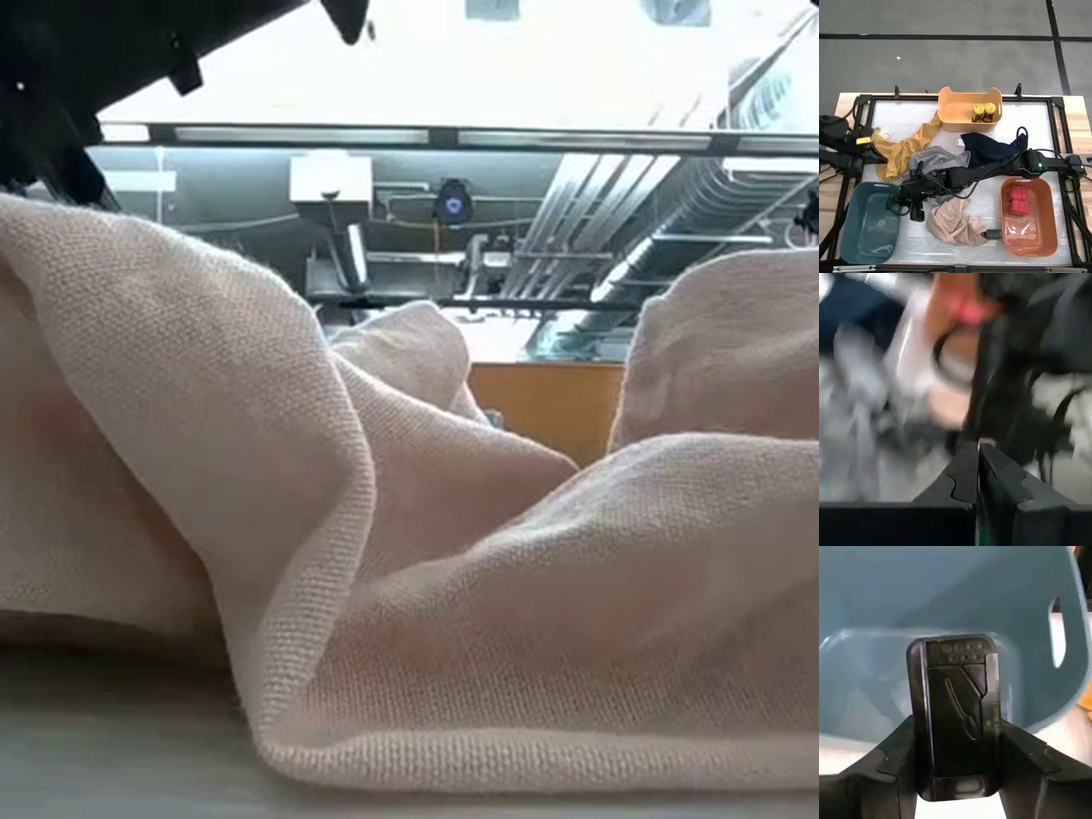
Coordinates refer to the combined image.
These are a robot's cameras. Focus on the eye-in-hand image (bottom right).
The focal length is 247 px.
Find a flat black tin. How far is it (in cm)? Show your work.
Location: (954, 717)
Edge pixels: (950, 636), (962, 799)
Size in pixels = √((962 - 950)² + (799 - 636)²) = 163 px
Actual size ≈ 5.4 cm
Distance from the camera = focal length × actual size / size in pixels = 247 × 5.4 / 163 = 8.2 cm
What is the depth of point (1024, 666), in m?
0.240
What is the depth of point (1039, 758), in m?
0.066
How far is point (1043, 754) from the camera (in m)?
0.068
